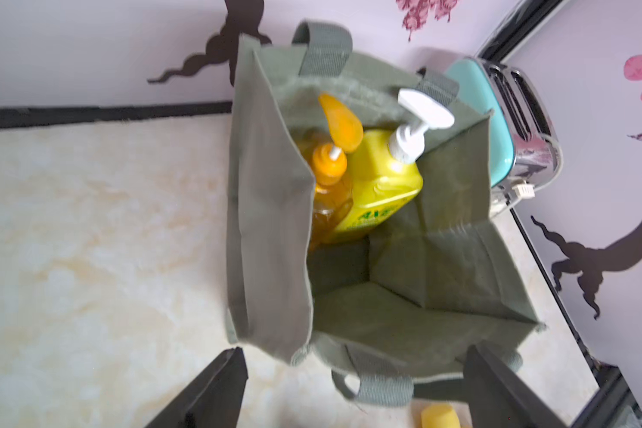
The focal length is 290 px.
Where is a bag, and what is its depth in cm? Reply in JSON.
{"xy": [393, 299], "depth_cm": 42.0}
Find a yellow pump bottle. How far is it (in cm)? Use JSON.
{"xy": [327, 157], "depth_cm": 25.9}
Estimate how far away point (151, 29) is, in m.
0.376
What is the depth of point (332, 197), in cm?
29.7
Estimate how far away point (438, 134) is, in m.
0.320
